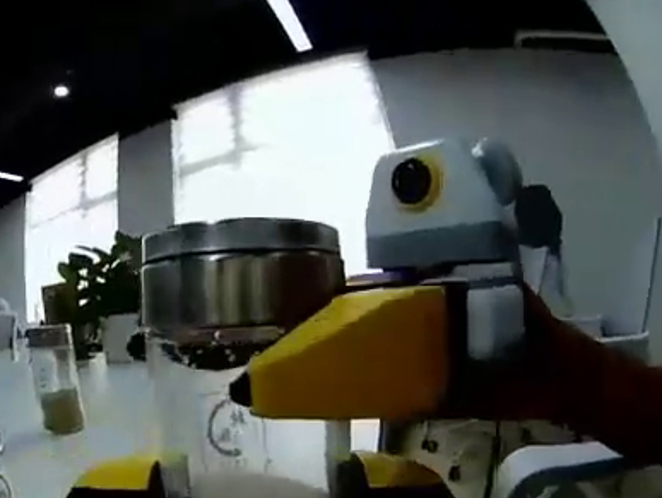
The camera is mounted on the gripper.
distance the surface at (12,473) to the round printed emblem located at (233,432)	286 mm
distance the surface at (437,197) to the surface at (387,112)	2470 mm
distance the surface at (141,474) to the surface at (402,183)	159 mm
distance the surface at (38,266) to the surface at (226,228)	4284 mm
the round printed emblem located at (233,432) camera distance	68 mm
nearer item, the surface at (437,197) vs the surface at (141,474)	The surface at (141,474)
